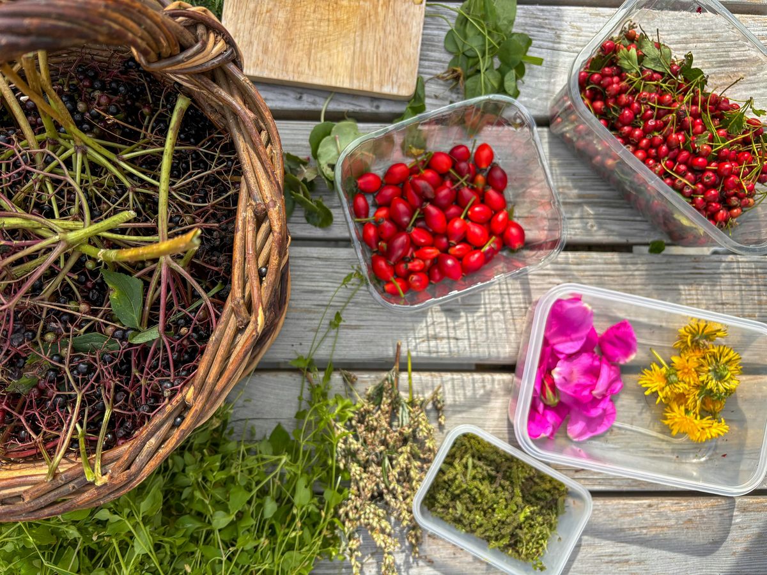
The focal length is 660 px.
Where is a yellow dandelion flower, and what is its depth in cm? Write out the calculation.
Pixel: (693, 424)
Edges: (665, 415), (725, 432)
Size in pixels = √((725 - 665)² + (432 - 415)²) = 62 px
Real size ≈ 4.9 cm
Depth = focal length · real size / size in pixels = 660 · 4.9 / 62 = 52.2 cm
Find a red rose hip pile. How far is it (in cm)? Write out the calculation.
Pixel: (434, 218)
Edges: (365, 243), (505, 186)
Size in pixels = √((505 - 365)² + (243 - 186)²) = 151 px
Real size ≈ 11.4 cm
Depth = focal length · real size / size in pixels = 660 · 11.4 / 151 = 49.8 cm
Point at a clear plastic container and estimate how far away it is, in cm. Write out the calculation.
Pixel: (507, 154)
Edges: (335, 173), (558, 199)
Size in pixels = √((558 - 335)² + (199 - 173)²) = 225 px
Real size ≈ 17.2 cm
Depth = focal length · real size / size in pixels = 660 · 17.2 / 225 = 50.5 cm
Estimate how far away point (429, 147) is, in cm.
52.0
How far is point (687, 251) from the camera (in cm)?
53.2
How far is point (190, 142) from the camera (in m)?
0.380
